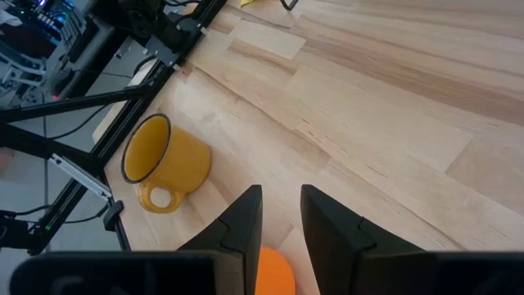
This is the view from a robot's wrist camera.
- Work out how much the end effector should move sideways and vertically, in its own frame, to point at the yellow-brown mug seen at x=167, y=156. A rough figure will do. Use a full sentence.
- Aligning the claw with the yellow-brown mug seen at x=167, y=156 in the end effector's frame takes 14 centimeters to the left and 8 centimeters down.
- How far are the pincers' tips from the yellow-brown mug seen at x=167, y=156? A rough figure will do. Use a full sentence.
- From the fingertips, the distance to the yellow-brown mug seen at x=167, y=156 comes to 29 centimeters.
